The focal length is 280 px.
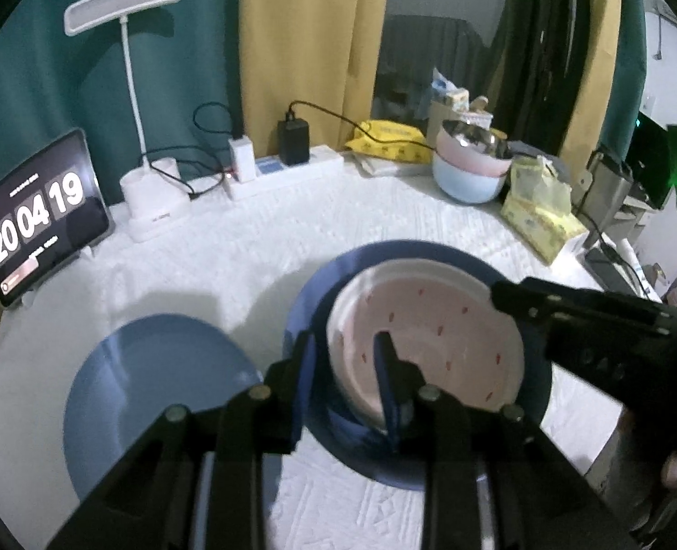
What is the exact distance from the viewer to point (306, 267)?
295mm

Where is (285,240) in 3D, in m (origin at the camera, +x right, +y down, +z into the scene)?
(-0.062, -0.040, 0.323)

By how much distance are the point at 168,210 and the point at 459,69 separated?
1.123 m

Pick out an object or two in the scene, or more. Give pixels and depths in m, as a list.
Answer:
- pink speckled bowl [428,337]: 0.200 m
- dark blue plate [416,255]: 0.204 m

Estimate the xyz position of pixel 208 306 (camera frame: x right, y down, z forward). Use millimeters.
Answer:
(-128, 31, 253)

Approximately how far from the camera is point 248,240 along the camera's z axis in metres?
0.320

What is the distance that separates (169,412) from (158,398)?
0.516 ft

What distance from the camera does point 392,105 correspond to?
715mm

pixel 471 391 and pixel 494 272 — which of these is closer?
pixel 471 391

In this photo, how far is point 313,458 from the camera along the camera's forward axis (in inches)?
6.64

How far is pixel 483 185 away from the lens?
0.336 metres

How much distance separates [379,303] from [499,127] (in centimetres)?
116.1

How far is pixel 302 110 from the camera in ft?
1.275

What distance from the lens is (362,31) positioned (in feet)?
1.001

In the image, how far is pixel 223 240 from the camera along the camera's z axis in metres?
0.320

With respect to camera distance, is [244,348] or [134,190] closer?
[244,348]

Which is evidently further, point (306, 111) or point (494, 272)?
point (306, 111)

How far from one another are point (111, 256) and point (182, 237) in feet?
0.374
